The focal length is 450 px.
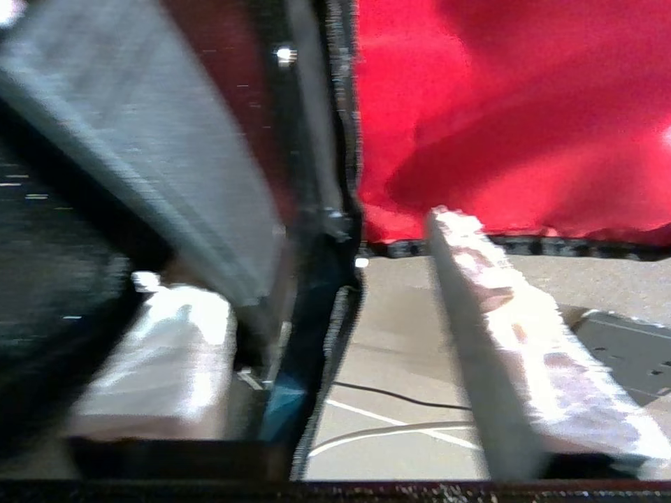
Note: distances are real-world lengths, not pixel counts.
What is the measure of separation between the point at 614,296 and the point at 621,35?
0.731 ft

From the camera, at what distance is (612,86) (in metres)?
0.211

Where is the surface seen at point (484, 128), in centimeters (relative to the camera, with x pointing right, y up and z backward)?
(7.6, 6.4, -24.2)

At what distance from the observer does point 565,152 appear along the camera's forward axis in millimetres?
242

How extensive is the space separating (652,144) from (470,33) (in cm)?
10.5

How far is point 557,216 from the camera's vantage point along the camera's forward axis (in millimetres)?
278

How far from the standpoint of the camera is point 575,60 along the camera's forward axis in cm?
20.5

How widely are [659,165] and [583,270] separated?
0.122m

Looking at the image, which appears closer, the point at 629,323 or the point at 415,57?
the point at 415,57

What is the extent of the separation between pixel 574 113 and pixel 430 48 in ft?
0.249

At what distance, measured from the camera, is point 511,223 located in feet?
0.949

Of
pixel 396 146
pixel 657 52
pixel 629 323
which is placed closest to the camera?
pixel 657 52

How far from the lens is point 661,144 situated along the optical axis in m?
0.228

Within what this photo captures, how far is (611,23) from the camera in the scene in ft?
0.627

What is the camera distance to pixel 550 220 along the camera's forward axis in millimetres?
281

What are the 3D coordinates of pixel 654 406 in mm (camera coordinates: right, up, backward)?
(293, -143, -443)

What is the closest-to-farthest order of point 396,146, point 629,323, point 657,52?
point 657,52 → point 396,146 → point 629,323

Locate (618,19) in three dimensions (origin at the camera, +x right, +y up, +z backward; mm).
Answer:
(112, 92, -190)

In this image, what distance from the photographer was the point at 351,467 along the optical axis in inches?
25.17

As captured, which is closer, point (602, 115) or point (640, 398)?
point (602, 115)

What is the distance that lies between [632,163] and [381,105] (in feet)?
0.422

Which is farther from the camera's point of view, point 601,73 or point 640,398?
point 640,398

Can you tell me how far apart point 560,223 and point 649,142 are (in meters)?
0.066
